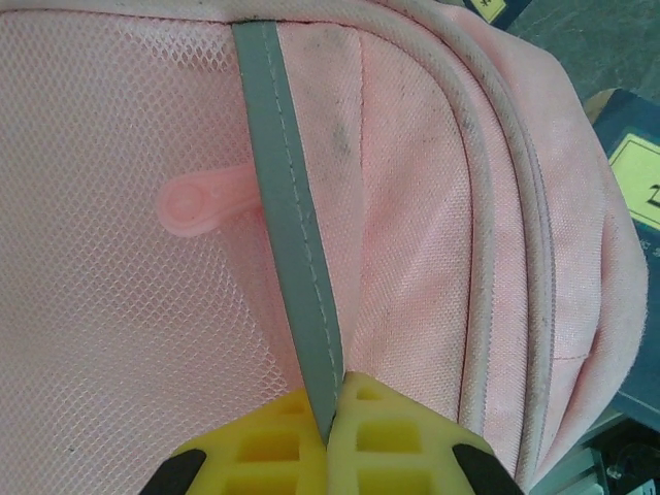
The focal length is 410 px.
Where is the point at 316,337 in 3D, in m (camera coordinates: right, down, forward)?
(-0.002, 0.019, 0.085)

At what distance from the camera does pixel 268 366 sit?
0.114m

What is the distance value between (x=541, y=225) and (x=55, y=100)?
148mm

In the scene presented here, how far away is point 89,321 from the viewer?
0.115 metres

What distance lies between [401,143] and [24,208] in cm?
10.8

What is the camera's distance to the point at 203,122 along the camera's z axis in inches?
4.33

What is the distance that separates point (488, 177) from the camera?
12.2 centimetres

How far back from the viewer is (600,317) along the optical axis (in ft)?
0.501

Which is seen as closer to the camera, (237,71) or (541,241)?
(237,71)

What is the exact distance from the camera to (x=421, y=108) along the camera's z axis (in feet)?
0.398

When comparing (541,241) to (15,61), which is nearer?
(15,61)

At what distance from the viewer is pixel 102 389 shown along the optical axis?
11.6 cm

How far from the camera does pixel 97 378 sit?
116mm

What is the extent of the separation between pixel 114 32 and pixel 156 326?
80 millimetres

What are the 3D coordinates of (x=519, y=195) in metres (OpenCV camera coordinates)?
(0.062, -0.017, 0.130)

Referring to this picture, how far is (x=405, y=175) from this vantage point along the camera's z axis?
122 millimetres

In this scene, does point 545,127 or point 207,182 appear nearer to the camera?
point 207,182

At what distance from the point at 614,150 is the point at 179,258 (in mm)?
178

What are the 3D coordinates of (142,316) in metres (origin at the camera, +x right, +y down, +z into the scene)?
(-0.052, 0.019, 0.115)

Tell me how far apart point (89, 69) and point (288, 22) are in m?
0.055
